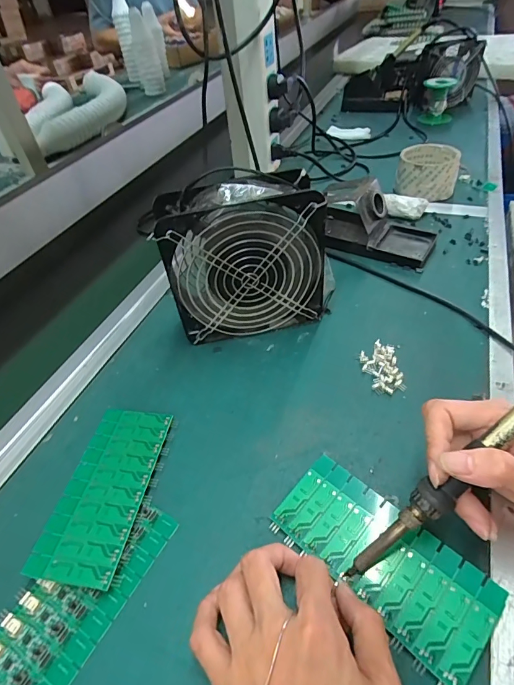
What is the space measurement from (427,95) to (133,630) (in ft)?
3.522

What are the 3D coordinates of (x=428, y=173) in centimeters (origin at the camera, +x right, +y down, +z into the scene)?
(24.4, -24.0, 55.6)

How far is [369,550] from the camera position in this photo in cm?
24.8

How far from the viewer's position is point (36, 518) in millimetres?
310

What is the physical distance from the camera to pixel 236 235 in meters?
0.341

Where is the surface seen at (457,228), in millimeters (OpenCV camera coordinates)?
(274, -156, 534)

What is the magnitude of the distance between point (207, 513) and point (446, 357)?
10.41 inches

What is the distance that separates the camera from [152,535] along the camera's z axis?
28.8 cm

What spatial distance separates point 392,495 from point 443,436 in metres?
0.081

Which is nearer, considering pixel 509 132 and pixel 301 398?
pixel 301 398

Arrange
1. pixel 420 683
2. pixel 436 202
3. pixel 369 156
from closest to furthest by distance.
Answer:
pixel 420 683
pixel 436 202
pixel 369 156

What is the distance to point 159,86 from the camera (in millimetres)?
1255

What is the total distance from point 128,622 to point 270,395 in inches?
7.93

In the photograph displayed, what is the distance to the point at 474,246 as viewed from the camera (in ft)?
1.641

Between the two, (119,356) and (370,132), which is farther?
(370,132)

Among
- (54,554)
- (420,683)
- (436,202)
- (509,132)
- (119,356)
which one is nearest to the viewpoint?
(420,683)

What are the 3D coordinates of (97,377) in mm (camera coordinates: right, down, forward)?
(-166, 36, 408)

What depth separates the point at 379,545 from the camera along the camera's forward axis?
0.246 meters

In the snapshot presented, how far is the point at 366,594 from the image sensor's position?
244mm

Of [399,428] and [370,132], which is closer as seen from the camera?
[399,428]

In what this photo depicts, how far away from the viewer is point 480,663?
0.713 feet

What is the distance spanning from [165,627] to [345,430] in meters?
0.192

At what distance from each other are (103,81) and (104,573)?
4.436ft
